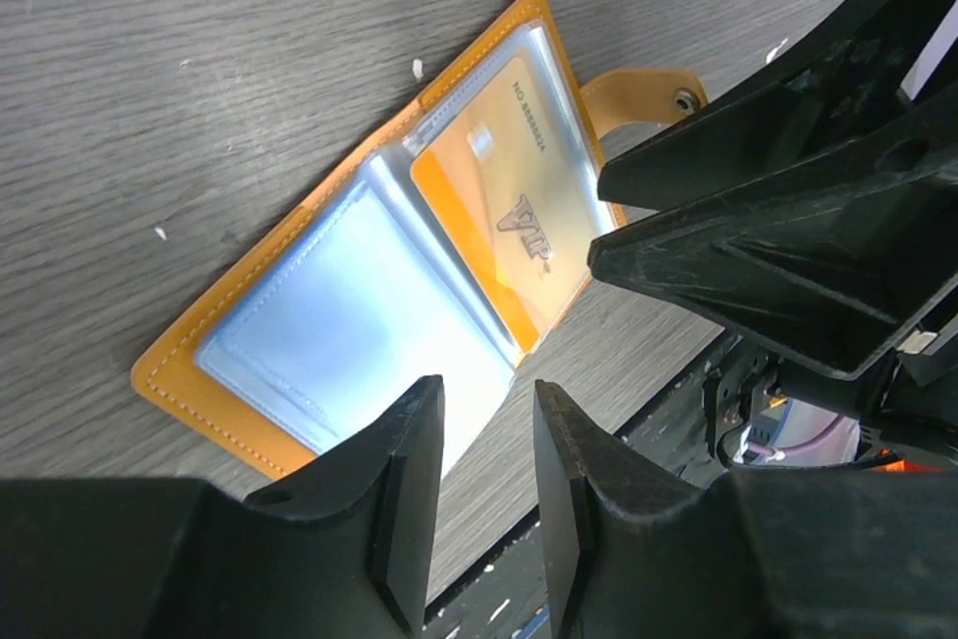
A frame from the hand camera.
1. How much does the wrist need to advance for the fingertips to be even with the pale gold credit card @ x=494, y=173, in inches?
Approximately 3 inches.
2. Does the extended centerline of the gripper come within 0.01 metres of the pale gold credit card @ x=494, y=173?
No.
